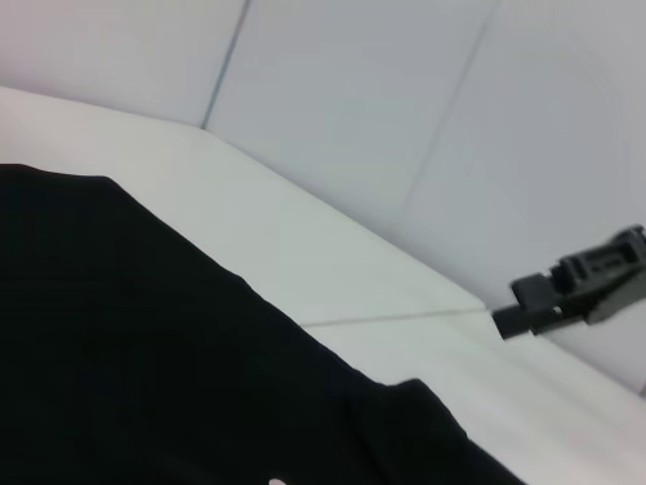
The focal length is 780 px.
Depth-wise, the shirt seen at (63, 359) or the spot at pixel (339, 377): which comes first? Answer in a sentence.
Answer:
When the shirt seen at (63, 359) and the spot at pixel (339, 377) are compared by distance to the camera, the closer is the shirt seen at (63, 359).
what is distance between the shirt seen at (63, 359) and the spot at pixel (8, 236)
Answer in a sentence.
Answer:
Between the shirt seen at (63, 359) and the spot at pixel (8, 236), the distance is 163 millimeters.
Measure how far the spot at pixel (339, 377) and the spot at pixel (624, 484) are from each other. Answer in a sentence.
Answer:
A string stretched from the spot at pixel (339, 377) to the spot at pixel (624, 484) would measure 256 millimeters.
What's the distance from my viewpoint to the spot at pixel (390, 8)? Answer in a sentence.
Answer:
The distance from the camera to the spot at pixel (390, 8) is 1113 millimeters.
